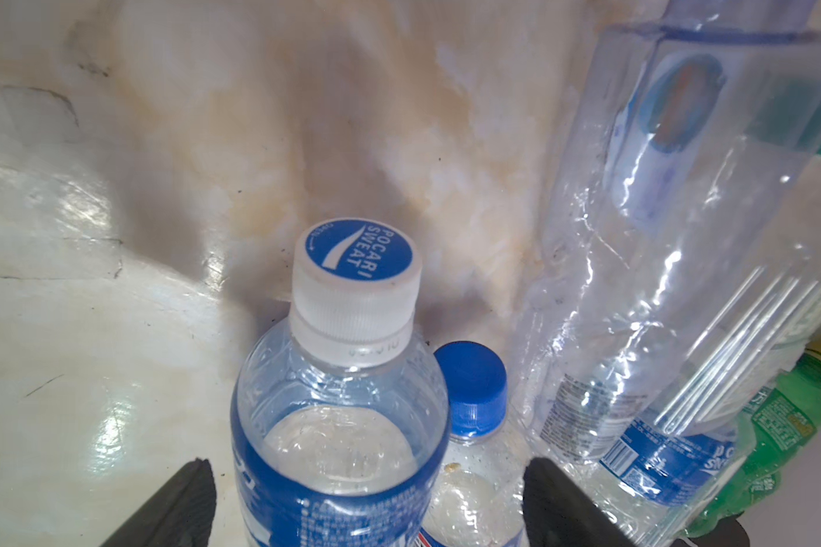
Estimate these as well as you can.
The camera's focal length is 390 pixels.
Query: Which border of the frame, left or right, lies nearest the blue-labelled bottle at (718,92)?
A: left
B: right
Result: B
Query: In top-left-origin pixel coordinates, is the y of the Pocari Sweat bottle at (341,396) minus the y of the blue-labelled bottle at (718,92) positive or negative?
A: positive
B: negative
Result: A
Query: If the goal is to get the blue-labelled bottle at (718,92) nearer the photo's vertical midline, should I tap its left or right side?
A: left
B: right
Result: B
